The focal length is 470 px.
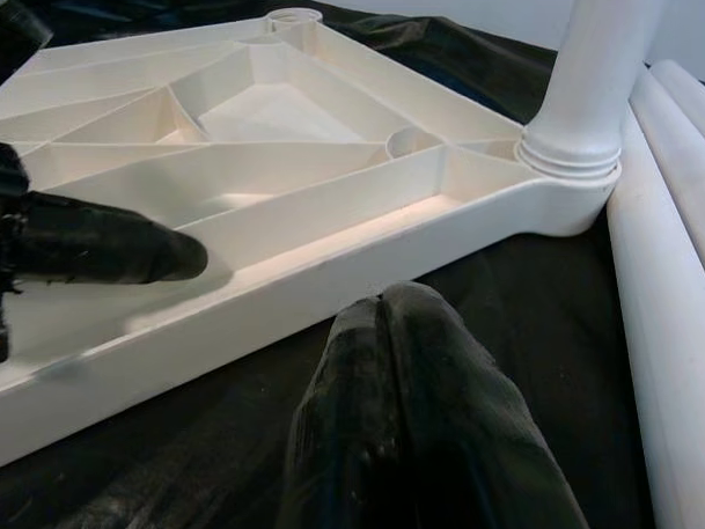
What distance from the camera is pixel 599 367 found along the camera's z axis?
16.7 centimetres

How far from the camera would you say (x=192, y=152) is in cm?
21.6

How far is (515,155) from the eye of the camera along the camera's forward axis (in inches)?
8.72

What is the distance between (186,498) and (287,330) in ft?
0.198

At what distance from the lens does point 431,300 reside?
0.080 metres

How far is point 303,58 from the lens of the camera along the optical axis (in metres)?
0.341

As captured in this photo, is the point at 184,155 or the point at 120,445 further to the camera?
the point at 184,155

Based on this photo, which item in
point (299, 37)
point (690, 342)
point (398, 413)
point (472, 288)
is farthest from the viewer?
point (299, 37)

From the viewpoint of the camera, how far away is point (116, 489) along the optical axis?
135mm

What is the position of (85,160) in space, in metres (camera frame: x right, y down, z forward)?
(-0.126, -0.049, 0.219)

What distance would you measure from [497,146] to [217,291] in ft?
0.505

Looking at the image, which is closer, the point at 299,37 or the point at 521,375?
the point at 521,375

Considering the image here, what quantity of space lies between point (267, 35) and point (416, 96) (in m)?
0.151

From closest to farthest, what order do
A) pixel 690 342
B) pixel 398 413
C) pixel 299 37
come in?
pixel 398 413
pixel 690 342
pixel 299 37

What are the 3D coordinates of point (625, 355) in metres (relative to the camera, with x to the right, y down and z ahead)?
(0.099, 0.033, 0.171)

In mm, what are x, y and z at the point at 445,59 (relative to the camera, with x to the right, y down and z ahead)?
(88, -195, 443)

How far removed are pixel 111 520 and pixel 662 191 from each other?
228mm

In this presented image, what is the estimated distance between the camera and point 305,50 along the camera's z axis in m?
0.386

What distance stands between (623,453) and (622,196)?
11.1 centimetres

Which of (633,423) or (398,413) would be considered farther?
(633,423)

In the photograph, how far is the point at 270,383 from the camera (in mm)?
163

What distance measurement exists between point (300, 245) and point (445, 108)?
0.134m

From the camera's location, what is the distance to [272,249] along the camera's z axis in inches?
7.75
